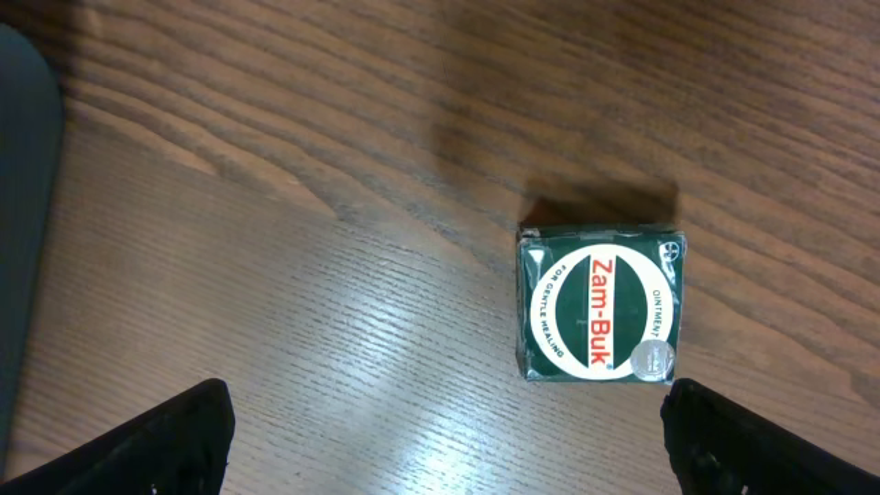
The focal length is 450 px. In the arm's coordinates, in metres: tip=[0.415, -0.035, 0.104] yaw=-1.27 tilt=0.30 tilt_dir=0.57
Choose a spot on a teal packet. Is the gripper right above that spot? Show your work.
Teal packet: at (600, 283)
Going straight down, the gripper lands at: (461, 281)
Offset right in the image ≈ 0.055 m
Offset up in the image ≈ 0.008 m
Image right, in the arm's axes = (cos(yaw), sin(yaw)) = (cos(-1.27), sin(-1.27)) = (0.296, -0.955)
Image up, in the arm's axes = (-sin(yaw), cos(yaw)) = (0.955, 0.296)
Move = offset right × image right + offset up × image up = 0.055 × (0.296, -0.955) + 0.008 × (0.955, 0.296) = (0.024, -0.050) m
Goal = tip + move = (0.415, -0.035) + (0.024, -0.050) = (0.439, -0.085) m
Length of the move = √(0.024² + (-0.050)²) = 0.055 m
Lined up (within 0.02 m)? 0.055 ≥ 0.02, so no
